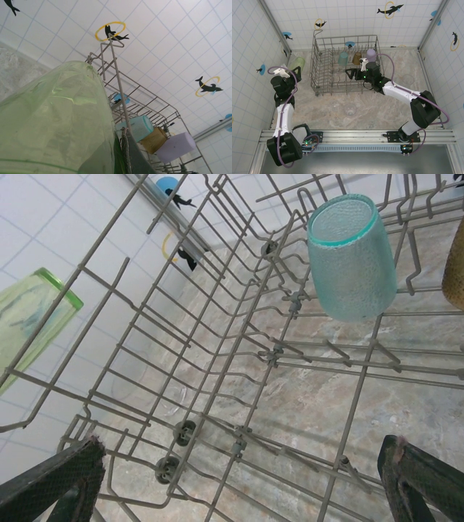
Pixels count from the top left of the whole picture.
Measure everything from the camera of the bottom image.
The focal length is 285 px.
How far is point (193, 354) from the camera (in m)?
0.515
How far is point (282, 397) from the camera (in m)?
0.348
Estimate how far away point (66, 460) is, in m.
0.075
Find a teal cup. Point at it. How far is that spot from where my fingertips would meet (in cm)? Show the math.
Where the fingertips would meet: at (240, 452), depth ≈ 9.5 cm
Teal cup: at (354, 254), depth ≈ 21.9 cm
Forward = object depth − fingertip depth = 21.9 − 9.5 = 12.4 cm
Right of the fingertips ≈ 9.1 cm
Down from the fingertips ≈ -10.8 cm
Distance = √(forward² + right² + down²) = √(12.4² + 9.1² + (-10.8)²) = 18.8 cm
